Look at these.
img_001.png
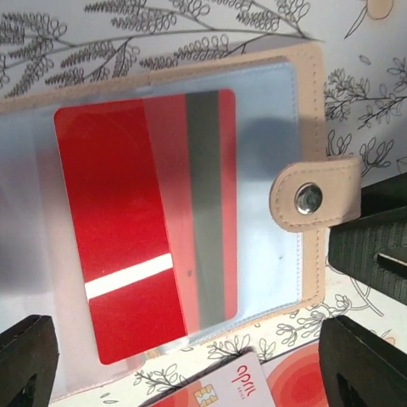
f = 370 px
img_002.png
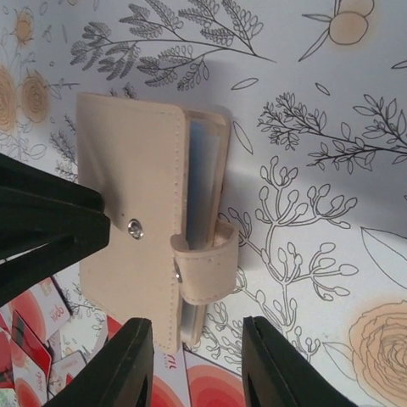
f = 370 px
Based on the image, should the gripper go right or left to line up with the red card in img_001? Left
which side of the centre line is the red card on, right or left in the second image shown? Left
